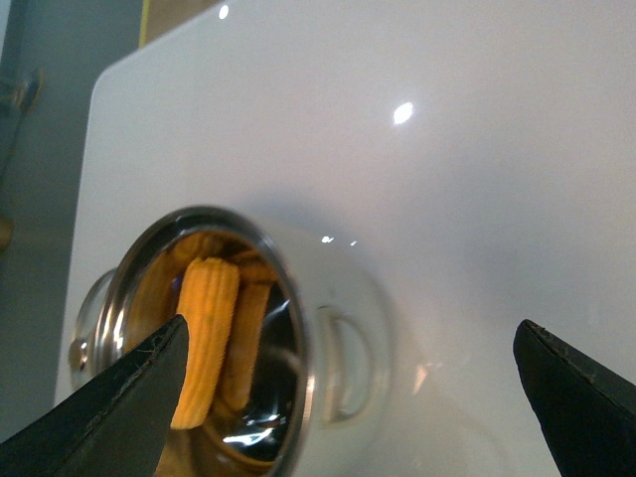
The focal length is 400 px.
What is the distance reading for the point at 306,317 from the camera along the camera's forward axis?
0.833 ft

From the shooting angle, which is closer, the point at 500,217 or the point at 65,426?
the point at 65,426

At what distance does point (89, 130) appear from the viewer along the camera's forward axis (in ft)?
2.462

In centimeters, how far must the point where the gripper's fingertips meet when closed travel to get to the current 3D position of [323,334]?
17.6

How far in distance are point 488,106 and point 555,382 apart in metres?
0.366

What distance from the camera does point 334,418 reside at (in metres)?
0.277

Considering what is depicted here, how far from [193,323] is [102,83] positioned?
0.637 metres

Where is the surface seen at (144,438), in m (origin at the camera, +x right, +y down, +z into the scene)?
(-0.036, 0.040, 0.080)

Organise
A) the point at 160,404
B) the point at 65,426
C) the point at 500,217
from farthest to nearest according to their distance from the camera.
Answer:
the point at 500,217, the point at 160,404, the point at 65,426

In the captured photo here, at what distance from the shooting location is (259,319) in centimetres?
38.6

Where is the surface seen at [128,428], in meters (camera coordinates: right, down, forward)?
(-0.036, 0.035, 0.074)

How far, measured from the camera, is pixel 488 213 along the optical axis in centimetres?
36.9

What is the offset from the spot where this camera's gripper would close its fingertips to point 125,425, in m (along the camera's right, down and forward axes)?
(-0.044, 0.012, -0.027)

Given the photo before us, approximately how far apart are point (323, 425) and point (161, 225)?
0.218 meters

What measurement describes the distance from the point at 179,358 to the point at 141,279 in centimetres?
30.7

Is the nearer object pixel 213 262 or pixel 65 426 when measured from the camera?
pixel 65 426

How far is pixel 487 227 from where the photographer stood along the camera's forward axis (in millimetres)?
367

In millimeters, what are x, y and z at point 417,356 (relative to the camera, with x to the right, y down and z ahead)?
(91, 103, 360)

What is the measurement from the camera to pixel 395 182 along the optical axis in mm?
421

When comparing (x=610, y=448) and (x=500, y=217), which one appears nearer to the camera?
(x=610, y=448)

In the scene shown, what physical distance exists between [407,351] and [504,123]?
0.236m

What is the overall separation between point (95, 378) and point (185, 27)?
720mm

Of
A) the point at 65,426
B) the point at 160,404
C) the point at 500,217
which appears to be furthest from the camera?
the point at 500,217

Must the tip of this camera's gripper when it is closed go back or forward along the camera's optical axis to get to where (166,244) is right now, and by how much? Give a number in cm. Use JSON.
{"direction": "forward", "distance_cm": 25.9}

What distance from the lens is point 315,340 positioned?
254 mm

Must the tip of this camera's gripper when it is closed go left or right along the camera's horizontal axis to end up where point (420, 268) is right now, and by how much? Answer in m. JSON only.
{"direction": "right", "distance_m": 0.092}

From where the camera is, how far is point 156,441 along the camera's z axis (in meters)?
0.085
